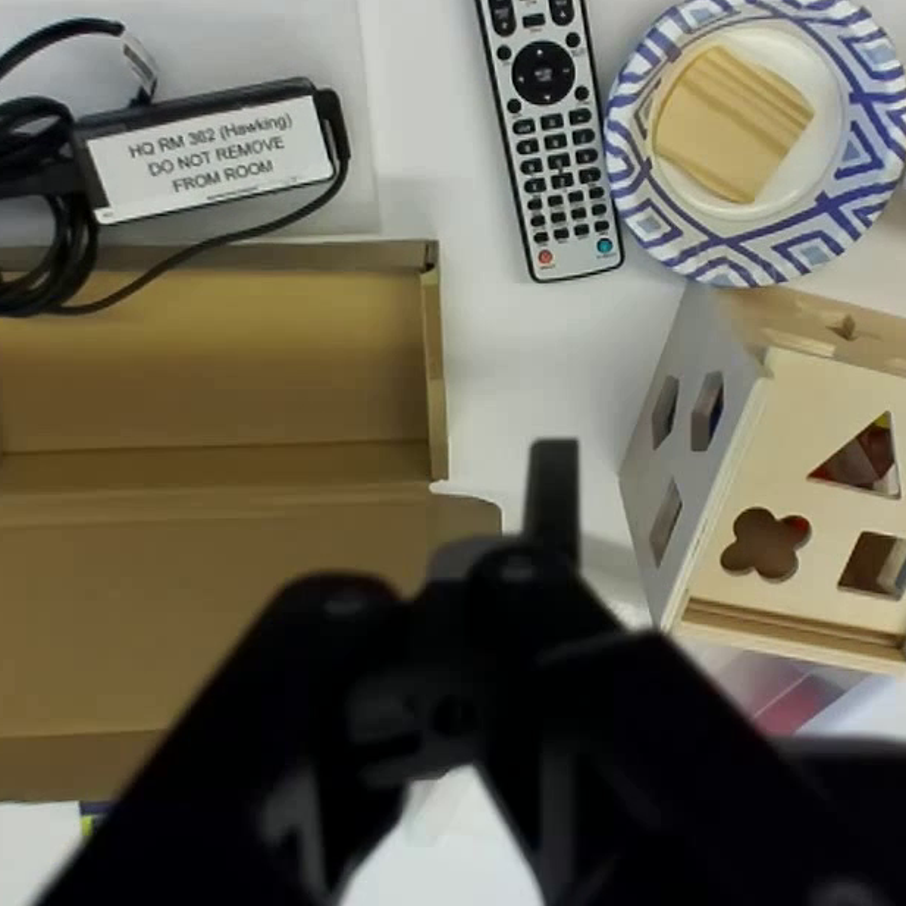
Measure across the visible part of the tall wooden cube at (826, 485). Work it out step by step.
True size ~ 19.1 cm
Opposite edges: (781, 655), (873, 310)
Size in the image = sqrt((873 - 781)**2 + (655 - 310)**2) = 357 px
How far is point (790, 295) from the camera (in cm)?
58.9
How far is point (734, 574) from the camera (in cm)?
52.4
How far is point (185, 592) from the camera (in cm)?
52.4
